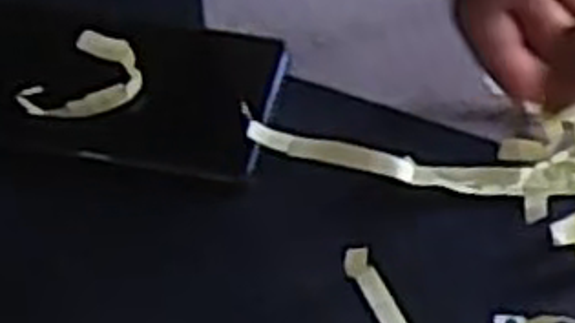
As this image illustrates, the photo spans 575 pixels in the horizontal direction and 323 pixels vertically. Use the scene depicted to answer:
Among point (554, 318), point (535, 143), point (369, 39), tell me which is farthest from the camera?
point (369, 39)

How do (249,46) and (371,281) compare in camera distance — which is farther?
(249,46)

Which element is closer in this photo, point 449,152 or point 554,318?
point 554,318

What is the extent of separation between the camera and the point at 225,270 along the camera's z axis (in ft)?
1.609

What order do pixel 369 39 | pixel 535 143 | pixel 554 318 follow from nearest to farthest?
pixel 554 318 < pixel 535 143 < pixel 369 39

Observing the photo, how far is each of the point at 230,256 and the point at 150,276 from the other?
0.106 ft

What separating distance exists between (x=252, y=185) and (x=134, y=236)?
0.052 m

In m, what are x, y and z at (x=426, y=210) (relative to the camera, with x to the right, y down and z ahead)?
(0.055, 0.020, 0.493)

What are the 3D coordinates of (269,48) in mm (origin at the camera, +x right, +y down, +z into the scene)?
(-8, -49, 545)

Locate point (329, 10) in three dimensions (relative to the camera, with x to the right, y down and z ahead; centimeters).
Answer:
(1.9, -6.9, 56.7)

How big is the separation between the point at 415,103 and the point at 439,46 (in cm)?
3.0

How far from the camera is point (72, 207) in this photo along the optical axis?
508mm

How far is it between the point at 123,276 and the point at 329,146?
3.89 inches

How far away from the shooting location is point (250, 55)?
54.3 centimetres

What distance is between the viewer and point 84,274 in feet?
1.603

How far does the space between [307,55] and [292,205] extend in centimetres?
8.0

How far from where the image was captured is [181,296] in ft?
1.585

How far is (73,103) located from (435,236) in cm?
16.3

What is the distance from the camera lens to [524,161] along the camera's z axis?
19.70 inches

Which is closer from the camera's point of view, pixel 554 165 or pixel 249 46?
pixel 554 165

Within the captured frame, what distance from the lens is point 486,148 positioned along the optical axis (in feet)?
1.673

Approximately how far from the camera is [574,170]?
0.488 meters

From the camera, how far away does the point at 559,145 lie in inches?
19.65
